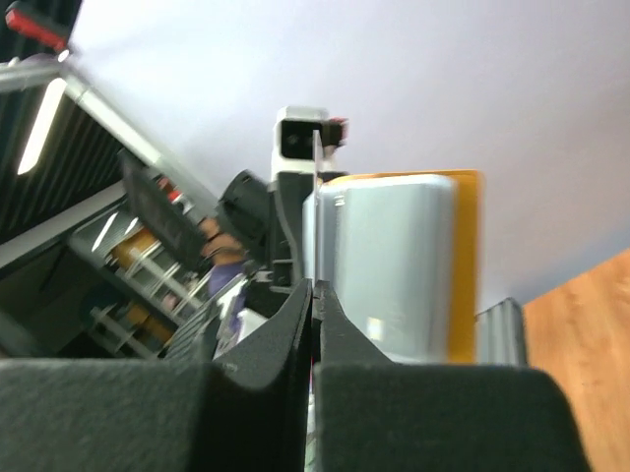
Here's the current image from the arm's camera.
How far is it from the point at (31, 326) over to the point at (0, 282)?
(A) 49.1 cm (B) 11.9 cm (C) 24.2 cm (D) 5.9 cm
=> (A)
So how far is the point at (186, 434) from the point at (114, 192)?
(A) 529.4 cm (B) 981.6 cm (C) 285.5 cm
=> (A)
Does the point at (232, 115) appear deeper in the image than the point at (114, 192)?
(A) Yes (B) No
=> (B)
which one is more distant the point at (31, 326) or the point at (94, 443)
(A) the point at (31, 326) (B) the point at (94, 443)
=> (A)
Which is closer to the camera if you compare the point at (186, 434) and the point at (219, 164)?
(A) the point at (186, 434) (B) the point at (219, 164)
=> (A)
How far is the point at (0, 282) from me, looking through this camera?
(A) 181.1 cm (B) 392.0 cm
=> (B)
